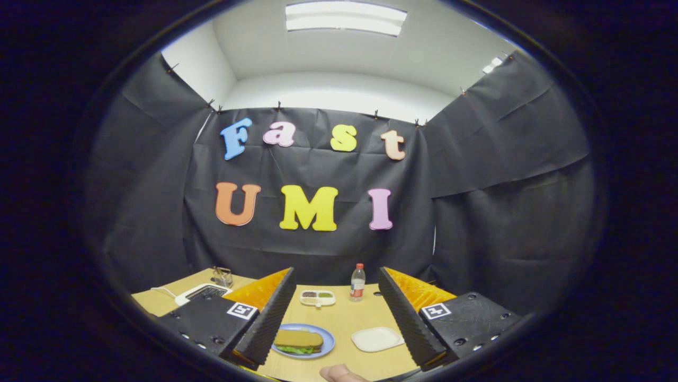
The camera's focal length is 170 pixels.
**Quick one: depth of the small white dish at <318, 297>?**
The camera is 0.655 m from the small white dish at <318, 297>.

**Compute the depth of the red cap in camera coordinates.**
It's about 0.684 m away.

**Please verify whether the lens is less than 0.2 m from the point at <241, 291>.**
yes

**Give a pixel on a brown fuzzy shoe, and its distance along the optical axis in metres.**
The camera can't see the brown fuzzy shoe from here.

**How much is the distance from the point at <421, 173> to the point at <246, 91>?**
Looks like 1.951 m.

